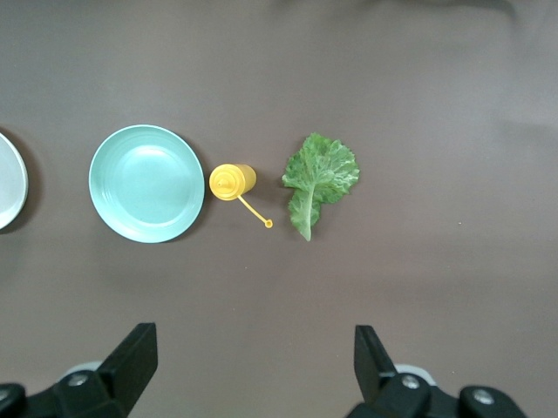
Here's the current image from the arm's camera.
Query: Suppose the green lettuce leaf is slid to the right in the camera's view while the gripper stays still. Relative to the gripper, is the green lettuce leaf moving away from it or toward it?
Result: away from it
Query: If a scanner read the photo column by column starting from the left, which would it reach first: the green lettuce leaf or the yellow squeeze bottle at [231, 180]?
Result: the yellow squeeze bottle
